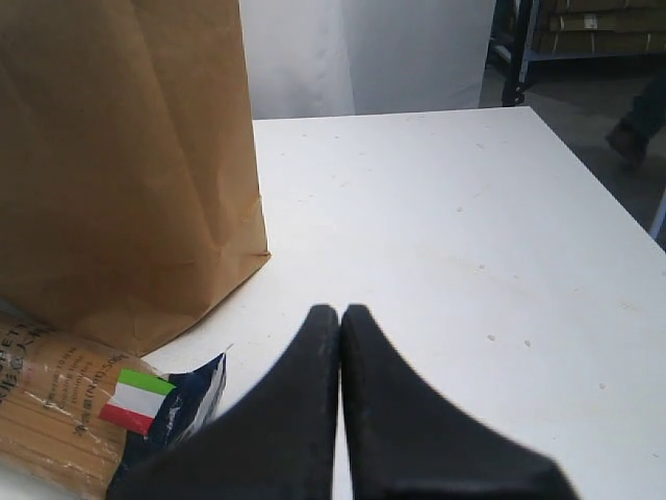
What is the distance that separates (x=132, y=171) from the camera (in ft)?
0.96

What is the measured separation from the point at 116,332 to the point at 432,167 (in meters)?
0.36

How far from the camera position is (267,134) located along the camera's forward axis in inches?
25.33

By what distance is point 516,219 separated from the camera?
472 mm

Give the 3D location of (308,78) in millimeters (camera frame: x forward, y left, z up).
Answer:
(747, 35, 218)

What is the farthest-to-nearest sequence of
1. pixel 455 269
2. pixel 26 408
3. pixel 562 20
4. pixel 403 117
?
pixel 562 20 → pixel 403 117 → pixel 455 269 → pixel 26 408

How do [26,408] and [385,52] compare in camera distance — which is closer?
[26,408]

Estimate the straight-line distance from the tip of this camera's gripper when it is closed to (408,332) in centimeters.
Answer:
25.0

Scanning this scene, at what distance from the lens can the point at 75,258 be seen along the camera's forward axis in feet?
1.07

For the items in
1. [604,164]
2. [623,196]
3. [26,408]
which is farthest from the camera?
[604,164]

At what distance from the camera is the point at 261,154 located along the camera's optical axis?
0.60 meters

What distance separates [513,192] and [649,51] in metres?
2.62

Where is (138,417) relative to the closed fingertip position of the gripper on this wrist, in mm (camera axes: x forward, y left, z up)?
(143, 100, -62)

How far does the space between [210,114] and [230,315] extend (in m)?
0.15

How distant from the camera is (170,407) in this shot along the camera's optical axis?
0.26 metres

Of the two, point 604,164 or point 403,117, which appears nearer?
point 403,117

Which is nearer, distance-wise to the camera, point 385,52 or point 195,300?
point 195,300

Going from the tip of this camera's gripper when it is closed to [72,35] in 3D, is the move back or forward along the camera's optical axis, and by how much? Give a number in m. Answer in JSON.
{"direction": "forward", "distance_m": 0.126}

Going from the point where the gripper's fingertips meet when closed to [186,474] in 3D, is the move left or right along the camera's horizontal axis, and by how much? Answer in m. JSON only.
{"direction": "left", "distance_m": 0.017}

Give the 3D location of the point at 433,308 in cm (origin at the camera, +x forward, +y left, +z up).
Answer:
(38.0, -7.5, -5.9)

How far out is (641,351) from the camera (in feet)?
1.12

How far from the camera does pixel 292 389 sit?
79 mm

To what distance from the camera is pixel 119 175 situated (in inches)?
11.51

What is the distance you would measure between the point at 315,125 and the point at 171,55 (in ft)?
1.27

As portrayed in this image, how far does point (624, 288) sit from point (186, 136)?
0.34 meters

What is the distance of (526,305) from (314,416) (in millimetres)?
343

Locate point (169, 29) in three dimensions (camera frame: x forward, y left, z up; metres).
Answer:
(0.277, 0.088, 0.107)
